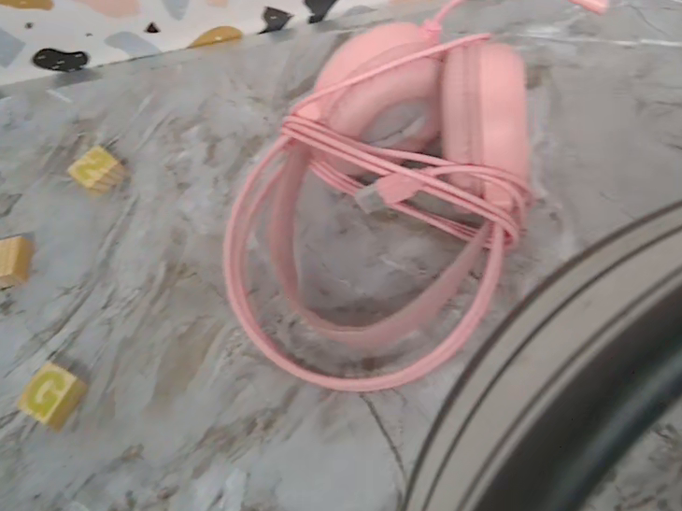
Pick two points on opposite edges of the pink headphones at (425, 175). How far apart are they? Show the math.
Physical span ≈ 16.1 cm
Edge pixels: (286, 113), (524, 219)
Apparent span = sqrt((524 - 286)^2 + (219 - 113)^2) = 261 px
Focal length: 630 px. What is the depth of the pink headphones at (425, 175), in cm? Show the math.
Depth = focal length * physical span / apparent span = 630 * 16.1 / 261 = 38.9 cm
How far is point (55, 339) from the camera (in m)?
0.43
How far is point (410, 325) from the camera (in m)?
0.36
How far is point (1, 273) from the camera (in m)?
0.44
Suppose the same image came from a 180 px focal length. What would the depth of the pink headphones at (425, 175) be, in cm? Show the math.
Depth = focal length * physical span / apparent span = 180 * 16.1 / 261 = 11.1 cm
